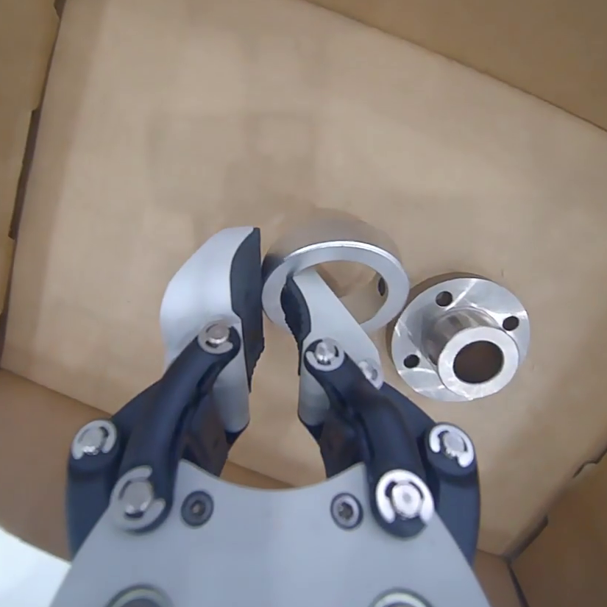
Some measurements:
1. Set the gripper width for the metal flanged bushing at (463, 335): how wide is it?
roughly 57 mm
2. What is the distance between the camera and the metal flanged bushing at (463, 335)?
roughly 126 mm
